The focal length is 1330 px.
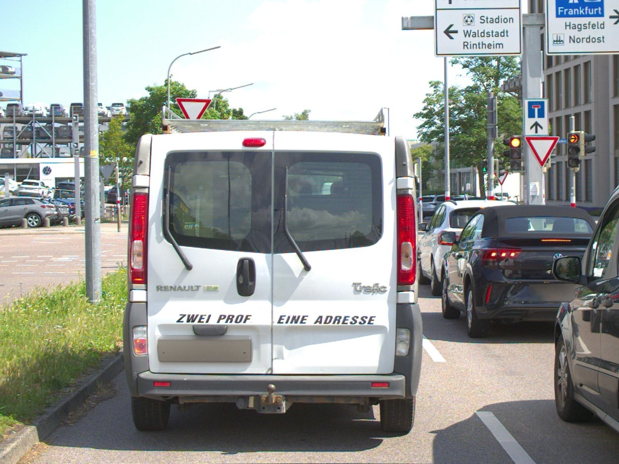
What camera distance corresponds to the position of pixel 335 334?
8013 mm

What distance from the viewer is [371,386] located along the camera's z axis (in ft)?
26.2

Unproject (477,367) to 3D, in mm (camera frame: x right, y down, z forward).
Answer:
(1583, 1261, 12435)

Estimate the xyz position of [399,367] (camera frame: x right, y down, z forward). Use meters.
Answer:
(0.55, 0.82, 8.01)

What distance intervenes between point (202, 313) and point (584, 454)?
99.9 inches

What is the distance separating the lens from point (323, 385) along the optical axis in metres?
7.92

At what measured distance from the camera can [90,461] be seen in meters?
7.82

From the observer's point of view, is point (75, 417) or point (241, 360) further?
point (75, 417)

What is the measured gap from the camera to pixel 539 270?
14446mm

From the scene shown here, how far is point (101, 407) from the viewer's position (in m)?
9.82

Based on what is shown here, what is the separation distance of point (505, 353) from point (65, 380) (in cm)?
530

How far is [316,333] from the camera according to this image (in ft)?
26.3

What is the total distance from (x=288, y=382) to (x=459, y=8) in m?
24.5

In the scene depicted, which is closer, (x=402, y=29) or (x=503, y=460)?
(x=503, y=460)

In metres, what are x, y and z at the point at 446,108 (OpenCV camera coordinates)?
(7.67, -6.90, 74.16)

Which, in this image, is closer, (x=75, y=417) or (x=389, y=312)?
(x=389, y=312)

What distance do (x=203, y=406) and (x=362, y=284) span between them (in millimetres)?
1210

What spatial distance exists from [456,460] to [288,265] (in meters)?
1.53

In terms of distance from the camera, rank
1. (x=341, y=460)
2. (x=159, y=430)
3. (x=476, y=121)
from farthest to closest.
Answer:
(x=476, y=121)
(x=159, y=430)
(x=341, y=460)

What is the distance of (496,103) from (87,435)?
66.1 m

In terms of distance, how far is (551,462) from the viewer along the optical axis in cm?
789

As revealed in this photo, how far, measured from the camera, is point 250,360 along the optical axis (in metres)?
8.08

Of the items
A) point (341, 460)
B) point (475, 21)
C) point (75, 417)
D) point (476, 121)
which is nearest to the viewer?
point (341, 460)
